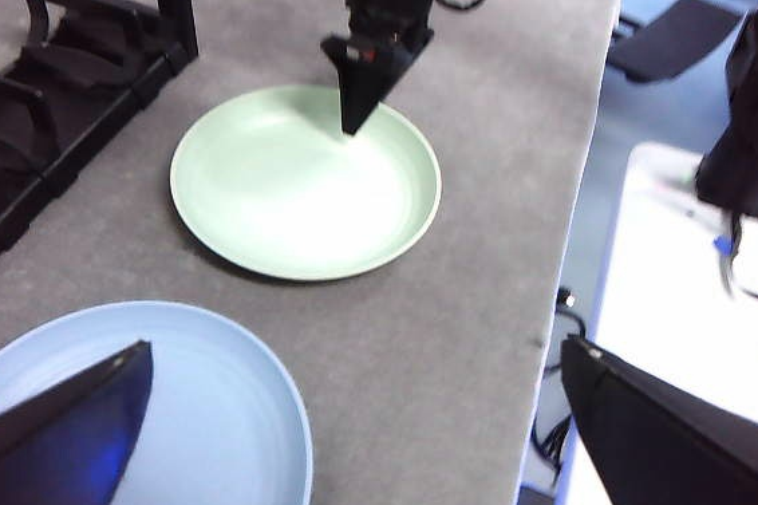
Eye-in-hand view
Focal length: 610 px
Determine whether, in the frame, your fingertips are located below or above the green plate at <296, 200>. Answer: In the frame, the fingertips are below the green plate at <296, 200>.
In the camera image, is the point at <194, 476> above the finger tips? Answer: No.
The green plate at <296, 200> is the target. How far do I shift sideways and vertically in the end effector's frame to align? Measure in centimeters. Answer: Aligning the claw with the green plate at <296, 200> in the gripper's frame takes 4.7 centimeters to the left and 6.6 centimeters down.
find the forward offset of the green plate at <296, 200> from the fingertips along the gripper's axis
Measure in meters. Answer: I'd say 0.330 meters.
